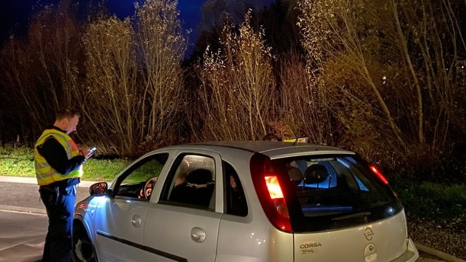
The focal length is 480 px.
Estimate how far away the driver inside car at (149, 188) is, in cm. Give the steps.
Endpoints: (155, 176), (146, 199)
Real size ≈ 24.7 cm
Size in the image = √((155 − 146)² + (199 − 176)²) = 25 px
Depth = focal length × real size ÷ size in the image = 480 × 24.7 ÷ 25 = 474.2 cm
